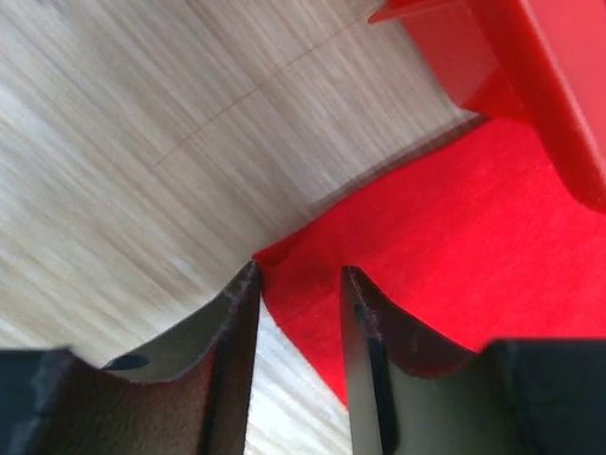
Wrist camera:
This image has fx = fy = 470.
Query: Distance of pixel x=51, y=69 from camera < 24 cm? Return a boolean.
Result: true
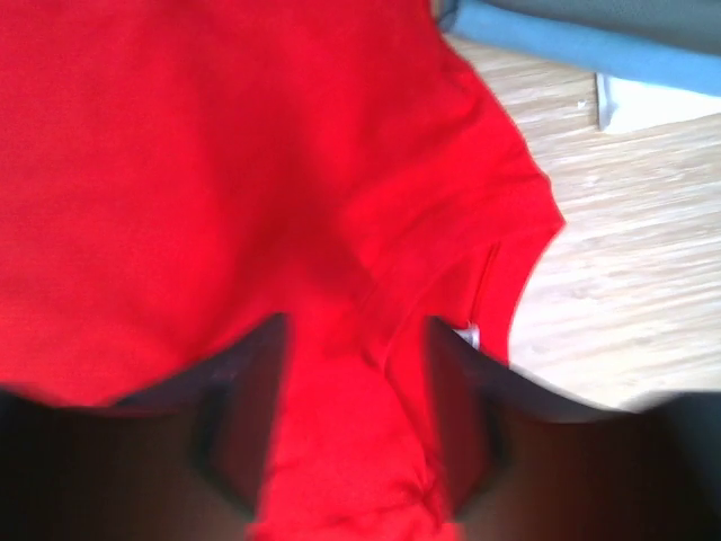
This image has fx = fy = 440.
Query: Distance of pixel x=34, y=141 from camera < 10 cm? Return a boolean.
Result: false
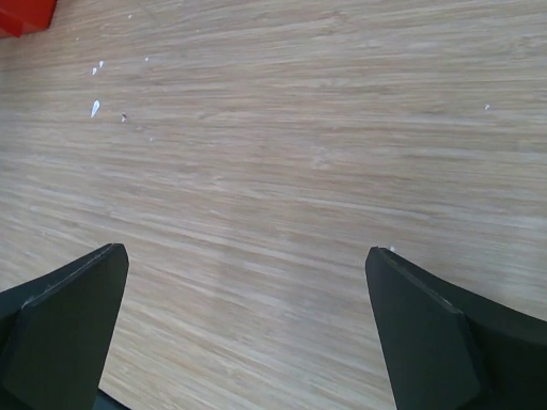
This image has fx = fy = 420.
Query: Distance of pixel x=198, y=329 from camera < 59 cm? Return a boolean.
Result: true
